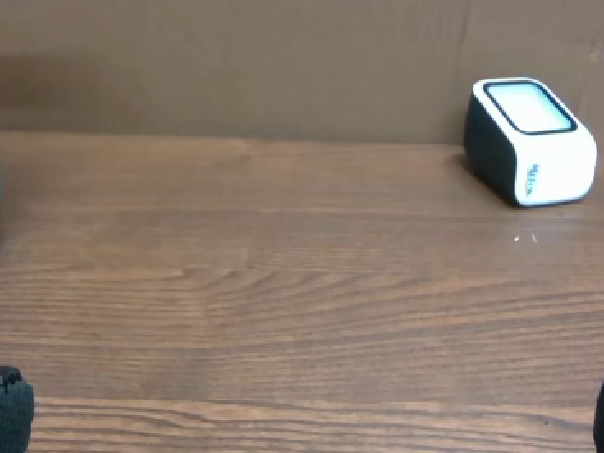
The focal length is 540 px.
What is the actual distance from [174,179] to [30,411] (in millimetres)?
443

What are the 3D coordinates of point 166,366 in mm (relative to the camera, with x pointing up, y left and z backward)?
(-84, 81, -324)

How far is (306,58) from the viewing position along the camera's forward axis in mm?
577

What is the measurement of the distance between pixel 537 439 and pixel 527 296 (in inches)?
4.91

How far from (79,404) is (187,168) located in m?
0.29

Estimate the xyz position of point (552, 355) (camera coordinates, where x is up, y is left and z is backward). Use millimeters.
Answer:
(-83, -161, -342)

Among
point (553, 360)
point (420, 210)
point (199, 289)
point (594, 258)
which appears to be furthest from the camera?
point (420, 210)

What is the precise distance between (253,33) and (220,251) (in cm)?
26.6

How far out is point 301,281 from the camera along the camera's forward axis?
0.40 metres

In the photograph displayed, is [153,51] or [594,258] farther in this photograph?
[153,51]

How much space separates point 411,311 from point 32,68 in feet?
1.62

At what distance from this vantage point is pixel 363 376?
0.32 m

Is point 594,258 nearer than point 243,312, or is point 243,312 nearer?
point 243,312

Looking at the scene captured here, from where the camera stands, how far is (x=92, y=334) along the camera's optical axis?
344mm

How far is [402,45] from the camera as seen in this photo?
56.6 cm

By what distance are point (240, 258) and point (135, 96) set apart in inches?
11.50

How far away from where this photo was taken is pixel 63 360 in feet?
1.07

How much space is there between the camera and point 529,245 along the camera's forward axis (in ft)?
1.47

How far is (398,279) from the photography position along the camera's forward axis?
1.319 ft

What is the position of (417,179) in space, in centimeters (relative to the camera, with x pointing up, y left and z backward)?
(4.8, -11.8, -54.4)

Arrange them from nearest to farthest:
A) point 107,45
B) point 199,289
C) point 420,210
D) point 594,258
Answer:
point 199,289 < point 594,258 < point 420,210 < point 107,45

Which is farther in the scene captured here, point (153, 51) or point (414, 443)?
point (153, 51)

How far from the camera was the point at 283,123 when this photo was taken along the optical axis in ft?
2.03
